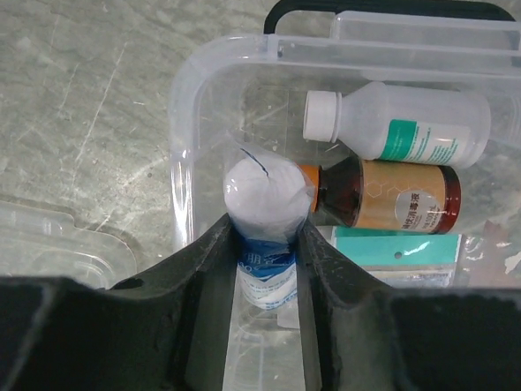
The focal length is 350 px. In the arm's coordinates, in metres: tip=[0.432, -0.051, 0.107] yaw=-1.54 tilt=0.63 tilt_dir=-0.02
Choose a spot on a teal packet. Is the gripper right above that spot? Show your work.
Teal packet: pixel (398, 251)
Spot straight below the gripper: (284, 225)
Error right in the image ≈ 0.071 m
Error up in the image ≈ -0.039 m
Image right, in the arm's axes = (cos(yaw), sin(yaw)) = (cos(-1.54), sin(-1.54)) = (0.031, -1.000)
Image up, in the arm's axes = (-sin(yaw), cos(yaw)) = (1.000, 0.031)
Move = error right · image right + error up · image up = 0.071 · (0.031, -1.000) + (-0.039) · (1.000, 0.031) = (-0.037, -0.072) m
New position = tip + move = (0.432, -0.051) + (-0.037, -0.072) = (0.395, -0.123) m
Length of the move = √((-0.037)² + (-0.072)²) = 0.081 m
Lined up (within 0.02 m)? 0.081 ≥ 0.02, so no
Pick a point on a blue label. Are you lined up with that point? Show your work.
Blue label: pixel (268, 257)
Spot straight below the gripper: (284, 225)
Error right in the image ≈ -0.007 m
Error up in the image ≈ -0.011 m
Image right, in the arm's axes = (cos(yaw), sin(yaw)) = (cos(-1.54), sin(-1.54)) = (0.031, -1.000)
Image up, in the arm's axes = (-sin(yaw), cos(yaw)) = (1.000, 0.031)
Move = error right · image right + error up · image up = -0.007 · (0.031, -1.000) + (-0.011) · (1.000, 0.031) = (-0.011, 0.007) m
New position = tip + move = (0.432, -0.051) + (-0.011, 0.007) = (0.421, -0.044) m
Length of the move = √((-0.011)² + 0.007²) = 0.013 m
Lined up (within 0.02 m)? 0.013 < 0.02, so yes
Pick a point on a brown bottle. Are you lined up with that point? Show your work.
Brown bottle: pixel (388, 195)
Spot straight below the gripper: (284, 225)
Error right in the image ≈ 0.061 m
Error up in the image ≈ -0.002 m
Image right, in the arm's axes = (cos(yaw), sin(yaw)) = (cos(-1.54), sin(-1.54)) = (0.031, -1.000)
Image up, in the arm's axes = (-sin(yaw), cos(yaw)) = (1.000, 0.031)
Move = error right · image right + error up · image up = 0.061 · (0.031, -1.000) + (-0.002) · (1.000, 0.031) = (0.000, -0.061) m
New position = tip + move = (0.432, -0.051) + (0.000, -0.061) = (0.432, -0.112) m
Length of the move = √(0.000² + (-0.061)²) = 0.061 m
Lined up (within 0.02 m)? 0.061 ≥ 0.02, so no
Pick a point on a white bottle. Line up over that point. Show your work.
White bottle: pixel (406, 125)
Spot straight below the gripper: (284, 225)
Error right in the image ≈ 0.066 m
Error up in the image ≈ 0.038 m
Image right, in the arm's axes = (cos(yaw), sin(yaw)) = (cos(-1.54), sin(-1.54)) = (0.031, -1.000)
Image up, in the arm's axes = (-sin(yaw), cos(yaw)) = (1.000, 0.031)
Move = error right · image right + error up · image up = 0.066 · (0.031, -1.000) + 0.038 · (1.000, 0.031) = (0.040, -0.065) m
New position = tip + move = (0.432, -0.051) + (0.040, -0.065) = (0.472, -0.116) m
Length of the move = √(0.040² + (-0.065)²) = 0.076 m
Lined up before moving (within 0.02 m)? 0.076 ≥ 0.02, so no
